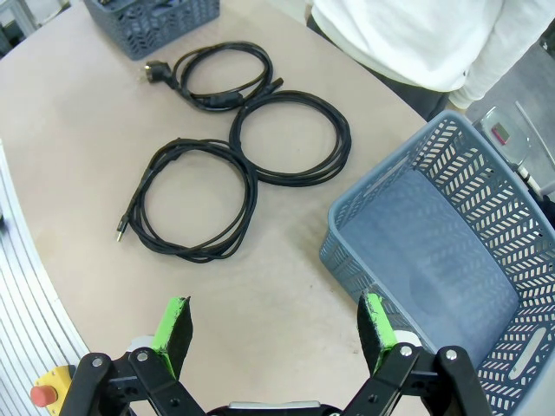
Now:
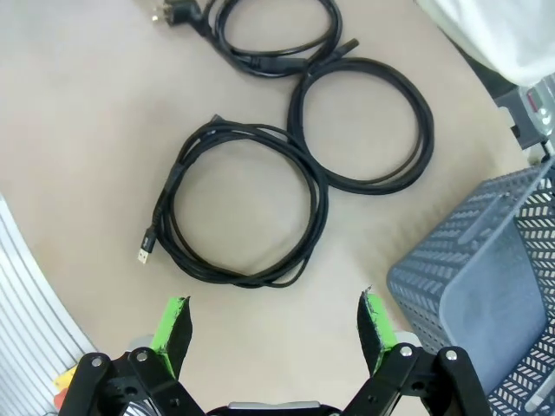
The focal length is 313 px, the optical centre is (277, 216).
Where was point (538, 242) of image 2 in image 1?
[474, 210]
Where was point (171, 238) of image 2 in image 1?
[140, 225]
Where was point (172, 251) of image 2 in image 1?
[140, 233]
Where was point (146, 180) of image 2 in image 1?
[127, 185]
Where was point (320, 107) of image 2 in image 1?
[255, 128]
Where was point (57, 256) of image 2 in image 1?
[54, 244]
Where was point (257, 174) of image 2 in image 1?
[206, 177]
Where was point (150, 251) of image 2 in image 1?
[123, 231]
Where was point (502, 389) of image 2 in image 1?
[482, 370]
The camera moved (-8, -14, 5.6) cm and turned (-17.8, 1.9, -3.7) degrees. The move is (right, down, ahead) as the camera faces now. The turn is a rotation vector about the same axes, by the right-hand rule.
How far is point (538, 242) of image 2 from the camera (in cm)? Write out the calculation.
Match in image 1: (474, 210)
Lens distortion: too large to triangulate
Depth ≈ 30.9 cm
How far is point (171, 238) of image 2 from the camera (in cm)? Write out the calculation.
Match in image 1: (140, 225)
Lens distortion: too large to triangulate
Depth ≈ 30.1 cm
